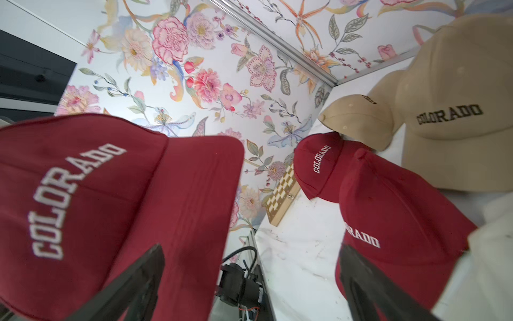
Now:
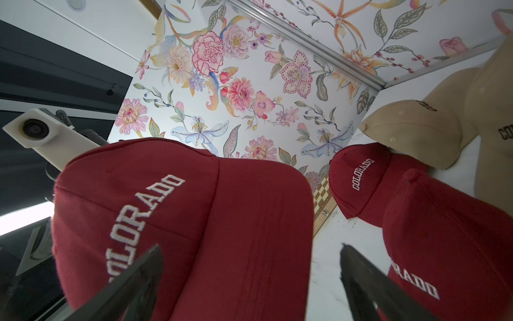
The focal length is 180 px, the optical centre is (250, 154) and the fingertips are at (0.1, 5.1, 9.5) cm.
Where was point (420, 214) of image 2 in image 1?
[367, 184]
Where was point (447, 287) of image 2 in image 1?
[385, 238]
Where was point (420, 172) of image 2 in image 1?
[366, 151]
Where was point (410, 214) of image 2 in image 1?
[359, 184]
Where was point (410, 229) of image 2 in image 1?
[360, 197]
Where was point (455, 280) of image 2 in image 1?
[390, 231]
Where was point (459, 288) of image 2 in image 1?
[392, 237]
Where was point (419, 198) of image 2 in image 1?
[366, 171]
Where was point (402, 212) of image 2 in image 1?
[354, 183]
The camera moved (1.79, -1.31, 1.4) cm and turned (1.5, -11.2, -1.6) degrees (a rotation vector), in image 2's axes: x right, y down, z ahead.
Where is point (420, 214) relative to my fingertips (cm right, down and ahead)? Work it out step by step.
In image 1: (367, 184)
Lens distortion: small
Without the rotation = (367, 184) rotated by (-1.5, 11.2, 1.6) degrees = (425, 199)
Disparity in y = 199 − 214 = -15 px
Pixels from centre = 199 − 154 = 45 px
Depth = (focal length × move down − pixels from centre × move ahead) ÷ disparity = (180 × (-1.31) − 45 × 1.4) ÷ (-15) = (-235.8 − 63) ÷ (-15) = -298.8 ÷ (-15) = 19.9 cm
Right of the camera ≈ 19.0 cm
Down from the camera ≈ 6.3 cm
From the fingertips = (right, down, depth) − fingertips = (19.0, 6.3, 19.9) − (0.1, 5.1, 9.5) = (18.9, 1.2, 10.4) cm
If I closed now, would that point be between the fingertips? no
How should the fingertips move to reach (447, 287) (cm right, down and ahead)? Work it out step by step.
In image 1: (385, 238)
Lens distortion: small
Without the rotation = (385, 238) rotated by (-1.5, 11.2, 1.6) degrees = (450, 266)
Disparity in y = 266 − 287 = -21 px
Pixels from centre = 266 − 154 = 112 px
Depth = (focal length × move down − pixels from centre × move ahead) ÷ disparity = (180 × (-1.31) − 112 × 1.4) ÷ (-21) = (-235.8 − 156.8) ÷ (-21) = -392.6 ÷ (-21) = 18.7 cm
Right of the camera ≈ 20.5 cm
Down from the camera ≈ 13.0 cm
From the fingertips = (right, down, depth) − fingertips = (20.5, 13.0, 18.7) − (0.1, 5.1, 9.5) = (20.4, 7.9, 9.2) cm
If I closed now, would that point be between the fingertips? no
